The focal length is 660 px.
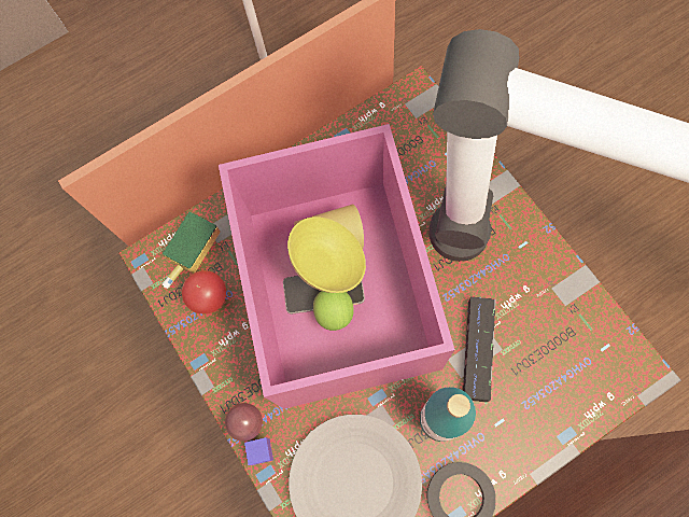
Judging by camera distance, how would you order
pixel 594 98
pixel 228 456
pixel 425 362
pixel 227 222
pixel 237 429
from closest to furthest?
pixel 594 98 → pixel 425 362 → pixel 237 429 → pixel 227 222 → pixel 228 456

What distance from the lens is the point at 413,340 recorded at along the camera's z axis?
124.2 centimetres

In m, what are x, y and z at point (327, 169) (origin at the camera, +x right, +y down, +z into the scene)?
(-0.031, -0.163, 1.218)

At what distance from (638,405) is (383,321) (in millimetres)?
479

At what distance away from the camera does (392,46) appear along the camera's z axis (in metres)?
1.523

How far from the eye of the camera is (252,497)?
1929 millimetres

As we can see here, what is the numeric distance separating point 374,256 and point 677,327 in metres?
1.205

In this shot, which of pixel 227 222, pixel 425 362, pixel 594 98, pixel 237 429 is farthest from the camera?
pixel 227 222

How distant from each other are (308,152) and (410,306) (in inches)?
13.92

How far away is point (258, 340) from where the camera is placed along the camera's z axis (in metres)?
1.037

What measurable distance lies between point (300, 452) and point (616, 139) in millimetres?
736

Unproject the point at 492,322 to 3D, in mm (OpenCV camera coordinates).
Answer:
(270, 117, 1211)

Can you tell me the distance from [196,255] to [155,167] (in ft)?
0.756

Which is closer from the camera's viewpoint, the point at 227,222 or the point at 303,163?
the point at 303,163

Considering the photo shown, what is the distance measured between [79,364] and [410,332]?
4.185 ft

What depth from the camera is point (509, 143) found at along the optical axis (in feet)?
7.278

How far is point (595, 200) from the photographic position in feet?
7.028

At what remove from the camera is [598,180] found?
216.3 cm

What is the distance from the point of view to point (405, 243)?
1.212 m

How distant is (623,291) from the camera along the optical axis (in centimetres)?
204.9

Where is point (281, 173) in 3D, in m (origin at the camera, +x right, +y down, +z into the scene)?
(-0.113, -0.151, 1.190)

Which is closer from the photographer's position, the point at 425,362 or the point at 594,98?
the point at 594,98
